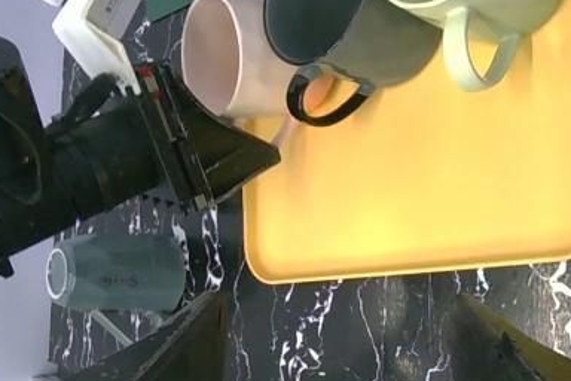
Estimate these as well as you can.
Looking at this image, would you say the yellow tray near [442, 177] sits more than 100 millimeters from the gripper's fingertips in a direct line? yes
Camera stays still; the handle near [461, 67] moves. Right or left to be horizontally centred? left
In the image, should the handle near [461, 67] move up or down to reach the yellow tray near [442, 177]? down
